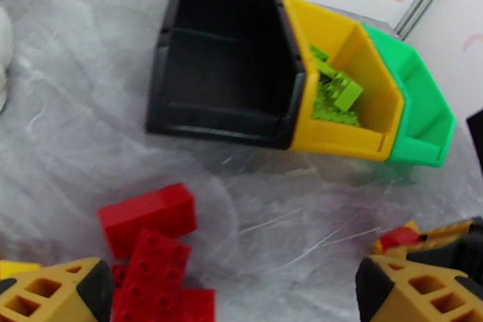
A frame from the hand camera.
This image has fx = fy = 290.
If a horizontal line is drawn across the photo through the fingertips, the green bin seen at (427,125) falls above it.
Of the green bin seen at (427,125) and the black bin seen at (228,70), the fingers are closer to the black bin.
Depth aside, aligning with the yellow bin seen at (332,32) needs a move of 12.3 centimeters to the right and 4.0 centimeters up.
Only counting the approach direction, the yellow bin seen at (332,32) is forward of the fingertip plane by 30.8 centimeters.
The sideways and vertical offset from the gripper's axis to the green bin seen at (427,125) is 26.4 centimeters to the right and 6.2 centimeters down.
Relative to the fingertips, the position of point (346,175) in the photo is higher.
